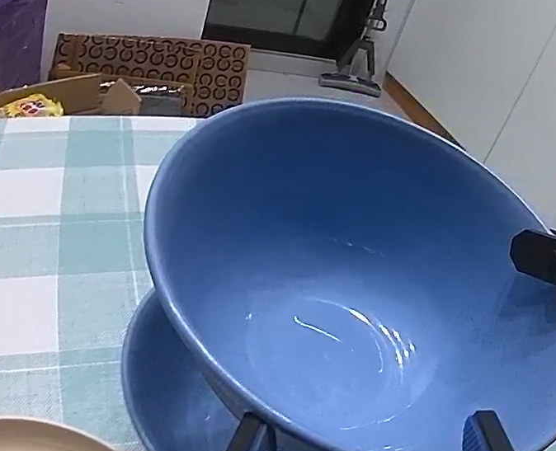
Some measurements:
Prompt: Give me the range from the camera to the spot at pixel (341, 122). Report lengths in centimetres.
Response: 23 centimeters, roughly.

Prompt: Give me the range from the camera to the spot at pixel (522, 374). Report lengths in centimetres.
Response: 17 centimeters, roughly.

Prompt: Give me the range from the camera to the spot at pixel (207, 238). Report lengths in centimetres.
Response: 20 centimeters, roughly.

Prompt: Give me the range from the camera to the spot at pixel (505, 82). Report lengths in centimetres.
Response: 147 centimeters, roughly.

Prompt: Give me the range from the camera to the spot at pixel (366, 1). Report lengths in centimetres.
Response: 190 centimeters, roughly.

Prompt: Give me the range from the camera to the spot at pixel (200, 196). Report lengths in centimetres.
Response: 19 centimeters, roughly.

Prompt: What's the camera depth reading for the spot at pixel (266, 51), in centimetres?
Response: Its depth is about 198 centimeters.

